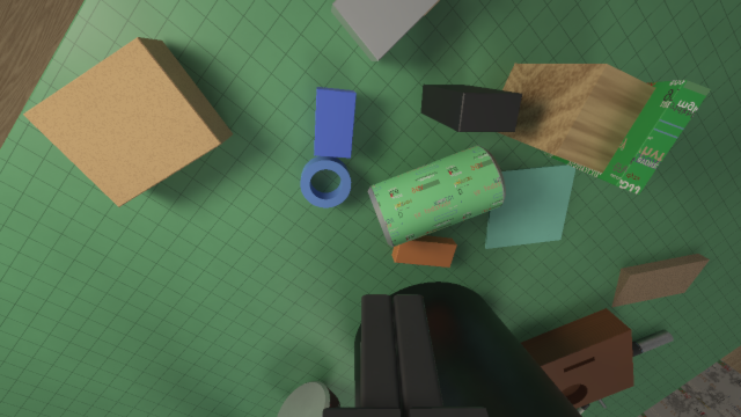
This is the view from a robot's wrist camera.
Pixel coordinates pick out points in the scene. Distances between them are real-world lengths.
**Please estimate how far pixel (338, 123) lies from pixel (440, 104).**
3.5 in.

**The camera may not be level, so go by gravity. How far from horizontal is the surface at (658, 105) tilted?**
74°.

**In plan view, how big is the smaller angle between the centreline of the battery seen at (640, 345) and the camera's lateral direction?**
22°.

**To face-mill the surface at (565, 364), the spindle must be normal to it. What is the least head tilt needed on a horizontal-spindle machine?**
87°.

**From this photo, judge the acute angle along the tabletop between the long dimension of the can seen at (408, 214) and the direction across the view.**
19°.

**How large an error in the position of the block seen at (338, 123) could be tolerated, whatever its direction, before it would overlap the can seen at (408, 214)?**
1.4 in.

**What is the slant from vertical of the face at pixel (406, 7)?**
90°.

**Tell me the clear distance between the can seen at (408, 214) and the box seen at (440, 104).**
1.1 in.

